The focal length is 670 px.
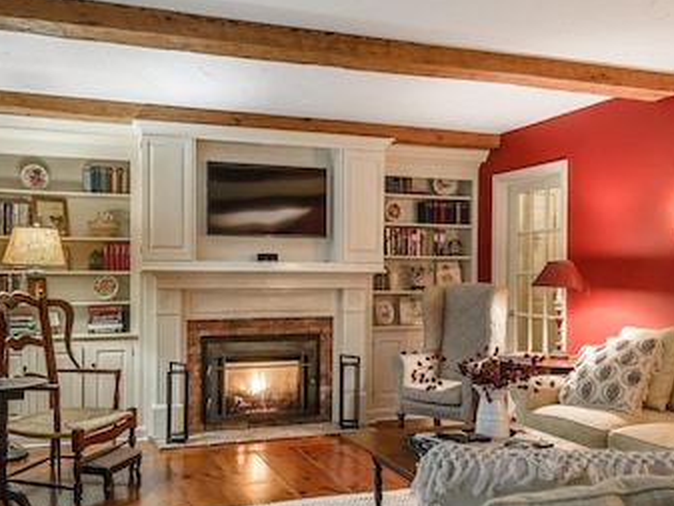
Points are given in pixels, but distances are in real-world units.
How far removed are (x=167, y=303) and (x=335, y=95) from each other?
6.30ft

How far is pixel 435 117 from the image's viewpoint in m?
5.24

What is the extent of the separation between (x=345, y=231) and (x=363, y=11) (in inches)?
94.7

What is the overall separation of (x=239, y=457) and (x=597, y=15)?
333 cm

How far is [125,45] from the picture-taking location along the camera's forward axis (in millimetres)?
3260

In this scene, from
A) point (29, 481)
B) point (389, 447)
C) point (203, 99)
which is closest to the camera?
point (389, 447)

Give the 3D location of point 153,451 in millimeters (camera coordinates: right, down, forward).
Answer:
(-1289, 1386, 4588)

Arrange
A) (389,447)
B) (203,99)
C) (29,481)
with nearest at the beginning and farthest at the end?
(389,447)
(29,481)
(203,99)

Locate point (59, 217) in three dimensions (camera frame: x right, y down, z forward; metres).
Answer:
(-2.08, -0.27, 4.94)

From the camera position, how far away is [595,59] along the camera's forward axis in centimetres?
389

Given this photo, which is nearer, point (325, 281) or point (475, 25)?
point (475, 25)

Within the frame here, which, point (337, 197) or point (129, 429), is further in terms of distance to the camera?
point (337, 197)

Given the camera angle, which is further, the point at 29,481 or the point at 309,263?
the point at 309,263

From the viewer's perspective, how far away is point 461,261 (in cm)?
612

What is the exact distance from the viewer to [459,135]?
18.9ft

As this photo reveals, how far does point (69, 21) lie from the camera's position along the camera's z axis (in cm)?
288

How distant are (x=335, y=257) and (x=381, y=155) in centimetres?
90

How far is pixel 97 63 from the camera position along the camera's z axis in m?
3.80

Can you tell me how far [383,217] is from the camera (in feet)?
18.3

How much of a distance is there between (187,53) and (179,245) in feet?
5.53

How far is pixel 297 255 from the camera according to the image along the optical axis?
5.50 metres

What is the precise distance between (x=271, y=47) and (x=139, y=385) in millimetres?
2828

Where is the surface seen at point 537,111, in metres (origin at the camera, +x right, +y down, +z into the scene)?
(1.46, -1.03, 5.08)
